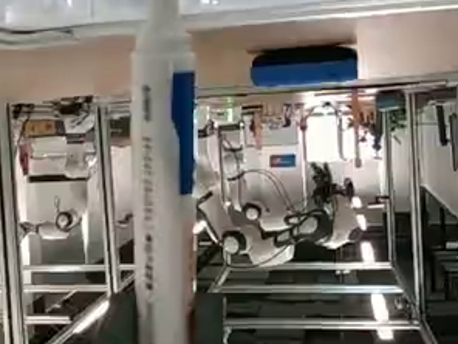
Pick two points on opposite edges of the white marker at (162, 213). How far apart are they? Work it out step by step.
Physical span: about 1.4 cm
Opposite edges: (133, 213), (194, 213)
Span in pixels = 194 - 133 = 61 px
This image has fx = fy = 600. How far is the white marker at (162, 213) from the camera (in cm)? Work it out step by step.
Distance = focal length * physical span / span in pixels = 600 * 1.4 / 61 = 13.8 cm
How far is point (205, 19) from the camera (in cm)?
28.3
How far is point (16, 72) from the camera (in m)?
0.61
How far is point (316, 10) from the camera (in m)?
0.28
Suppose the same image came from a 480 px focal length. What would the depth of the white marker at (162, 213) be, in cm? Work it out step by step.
Distance = focal length * physical span / span in pixels = 480 * 1.4 / 61 = 11.0 cm
